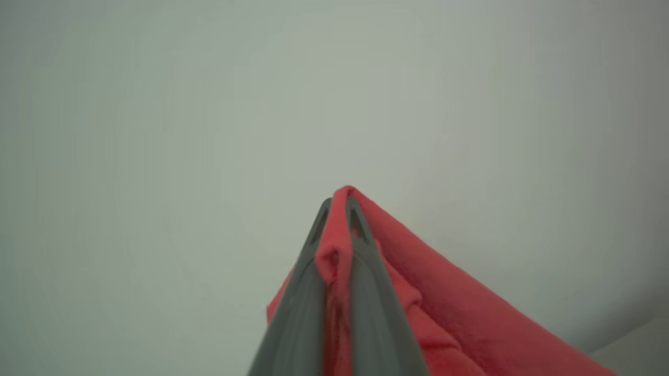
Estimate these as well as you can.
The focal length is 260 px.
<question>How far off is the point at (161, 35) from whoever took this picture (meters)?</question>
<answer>0.367</answer>
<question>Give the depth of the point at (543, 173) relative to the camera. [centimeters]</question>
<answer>45.8</answer>
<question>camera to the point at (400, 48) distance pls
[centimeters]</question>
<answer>40.4</answer>
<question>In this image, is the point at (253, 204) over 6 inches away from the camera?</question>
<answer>Yes.</answer>
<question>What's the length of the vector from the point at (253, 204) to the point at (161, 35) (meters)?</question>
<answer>0.288</answer>
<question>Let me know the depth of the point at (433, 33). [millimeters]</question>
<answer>407</answer>
